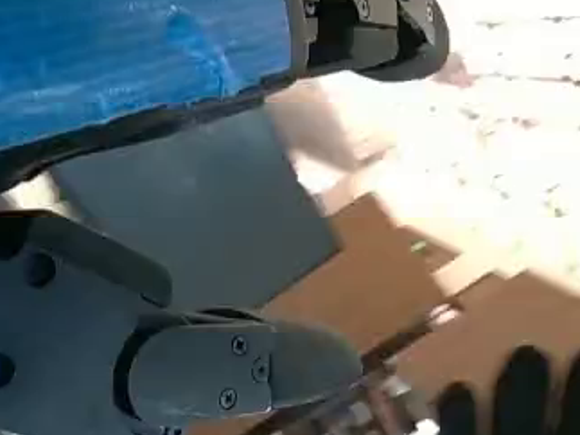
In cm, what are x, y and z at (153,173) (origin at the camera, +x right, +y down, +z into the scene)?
(-22.5, -7.0, 118.4)

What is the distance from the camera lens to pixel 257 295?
4.297 feet

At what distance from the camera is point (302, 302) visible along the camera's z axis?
13.078 ft

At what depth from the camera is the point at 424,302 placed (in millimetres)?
4031

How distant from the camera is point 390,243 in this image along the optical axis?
164.27 inches

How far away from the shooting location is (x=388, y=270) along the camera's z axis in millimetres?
4099

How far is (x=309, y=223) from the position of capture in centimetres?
133.2

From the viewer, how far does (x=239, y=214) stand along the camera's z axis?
1.266 meters

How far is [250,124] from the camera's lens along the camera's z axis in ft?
4.080

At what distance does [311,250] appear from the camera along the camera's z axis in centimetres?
134.4
